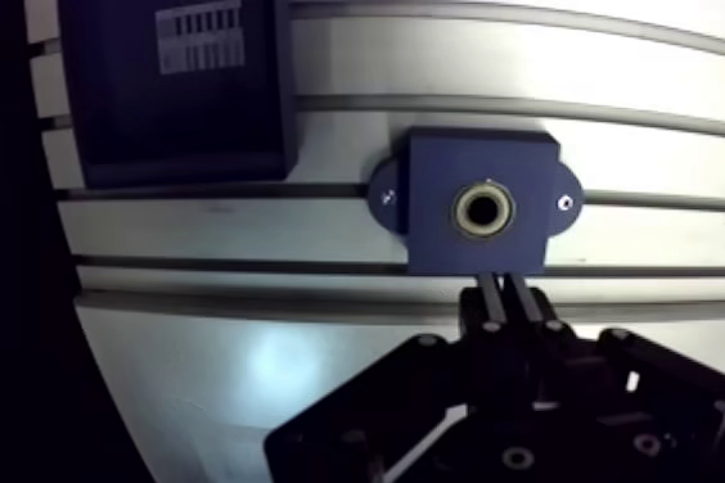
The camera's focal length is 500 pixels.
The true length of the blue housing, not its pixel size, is 119 millimeters.
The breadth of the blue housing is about 78 millimeters.
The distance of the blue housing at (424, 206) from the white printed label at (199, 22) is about 153 millimeters.
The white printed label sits 218 millimeters from the camera.
